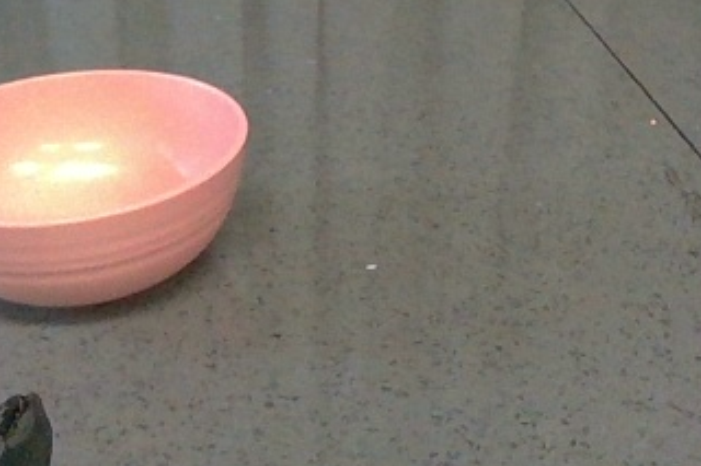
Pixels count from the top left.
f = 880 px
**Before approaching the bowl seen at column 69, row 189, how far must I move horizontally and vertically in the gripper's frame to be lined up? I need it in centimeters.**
Left 11.4 centimeters and down 11.4 centimeters.

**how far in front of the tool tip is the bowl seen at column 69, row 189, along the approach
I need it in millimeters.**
Roughly 266 millimeters.

